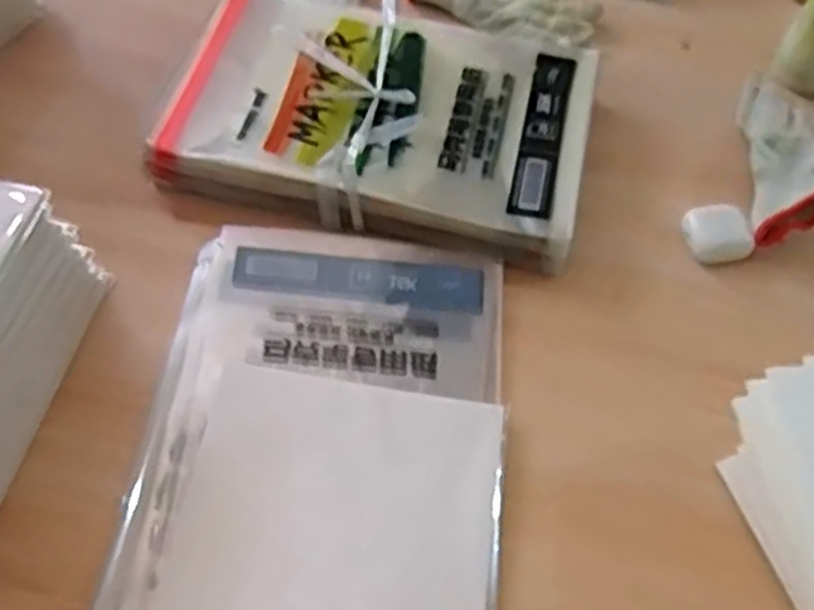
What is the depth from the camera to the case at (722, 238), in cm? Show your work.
Edges: (682, 235), (752, 235)
True size across the view ≈ 5.5 cm
Size in pixels = 752 − 682 = 70 px
Focal length ≈ 790 px
Depth = focal length × true size / size in pixels = 790 × 5.5 / 70 = 62.1 cm
